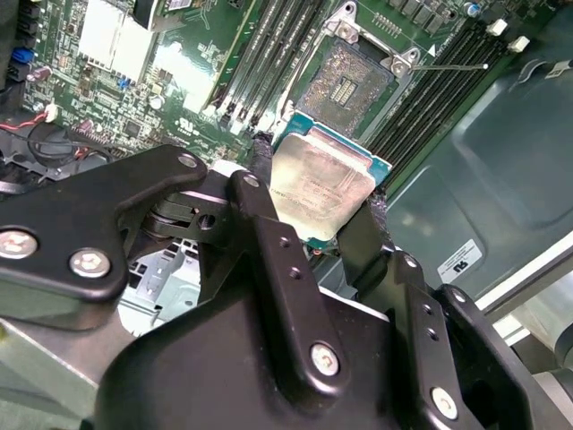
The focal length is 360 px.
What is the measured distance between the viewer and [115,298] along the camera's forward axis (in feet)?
0.199

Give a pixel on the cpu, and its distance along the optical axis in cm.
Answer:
[321,178], 14.1 cm

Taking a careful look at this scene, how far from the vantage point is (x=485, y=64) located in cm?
24.9

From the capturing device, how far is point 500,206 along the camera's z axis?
0.674ft

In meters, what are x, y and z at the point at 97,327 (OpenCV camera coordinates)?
(-0.033, 0.020, 0.062)

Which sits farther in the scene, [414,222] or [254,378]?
[414,222]

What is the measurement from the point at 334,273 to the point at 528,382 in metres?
0.267

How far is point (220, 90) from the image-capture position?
10.04 inches

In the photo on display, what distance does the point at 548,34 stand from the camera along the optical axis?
0.762ft

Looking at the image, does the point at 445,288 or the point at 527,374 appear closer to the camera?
the point at 527,374

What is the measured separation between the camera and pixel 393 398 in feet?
0.235

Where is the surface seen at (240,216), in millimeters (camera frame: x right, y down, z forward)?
(-12, 1, 96)

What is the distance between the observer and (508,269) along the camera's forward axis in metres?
0.174

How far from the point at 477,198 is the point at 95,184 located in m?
0.221

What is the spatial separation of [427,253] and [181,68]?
8.74 inches

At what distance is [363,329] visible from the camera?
86 millimetres

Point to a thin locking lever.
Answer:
(457, 67)

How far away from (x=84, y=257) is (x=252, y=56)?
0.739 feet

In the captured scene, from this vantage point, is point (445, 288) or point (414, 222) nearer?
point (445, 288)
